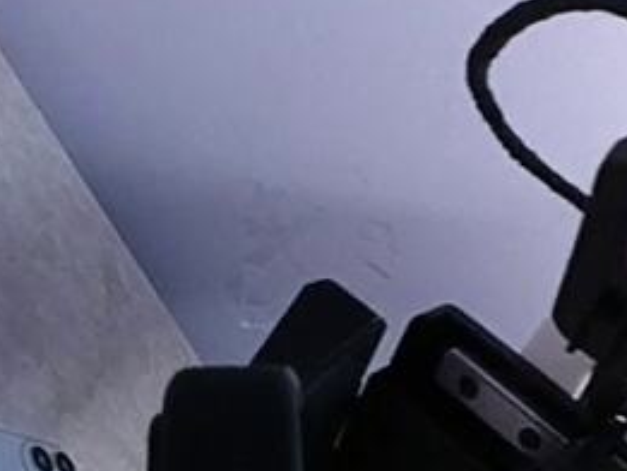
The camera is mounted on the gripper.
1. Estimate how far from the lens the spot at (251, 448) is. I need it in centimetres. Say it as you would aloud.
Seven centimetres
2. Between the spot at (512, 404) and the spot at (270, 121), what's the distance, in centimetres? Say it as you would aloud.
Fifty-four centimetres
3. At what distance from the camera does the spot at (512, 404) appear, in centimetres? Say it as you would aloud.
Nineteen centimetres
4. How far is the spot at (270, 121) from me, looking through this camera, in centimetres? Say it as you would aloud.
Seventy-one centimetres
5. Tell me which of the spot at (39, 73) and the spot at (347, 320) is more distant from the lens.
The spot at (39, 73)
